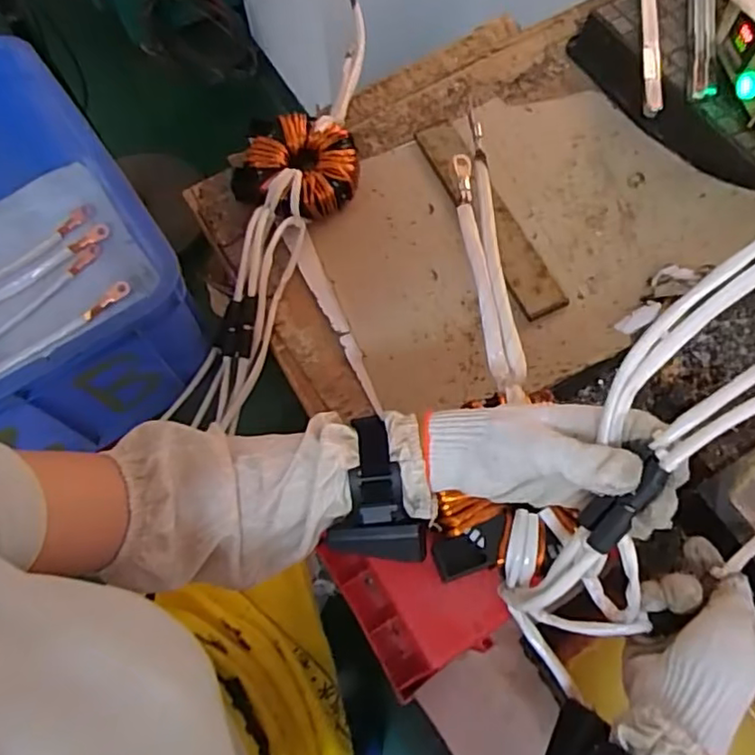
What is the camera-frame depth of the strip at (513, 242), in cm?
74.2
